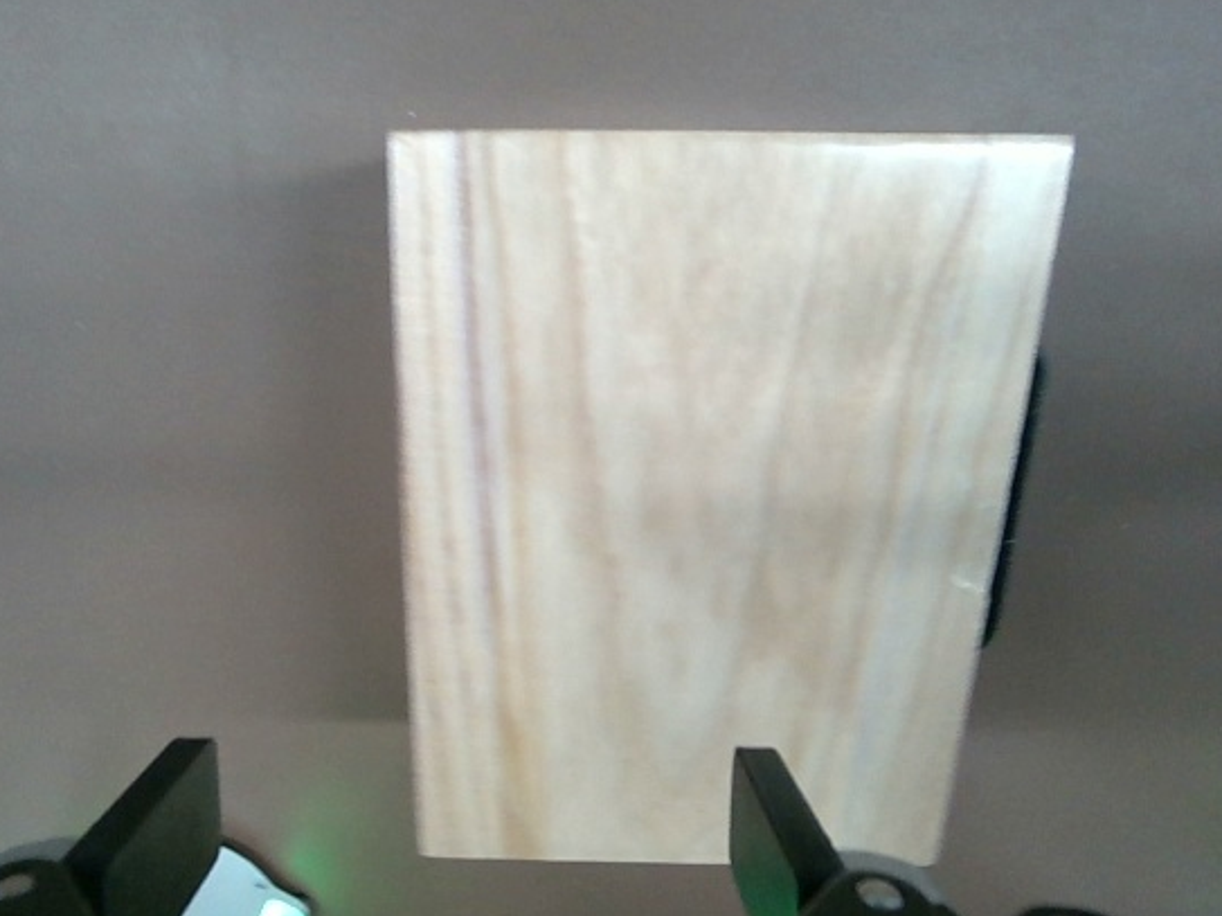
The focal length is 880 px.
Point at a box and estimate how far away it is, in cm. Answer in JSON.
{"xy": [705, 482], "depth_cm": 36.9}
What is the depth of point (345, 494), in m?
0.603
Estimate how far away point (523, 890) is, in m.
0.707
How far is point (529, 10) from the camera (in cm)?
50.5
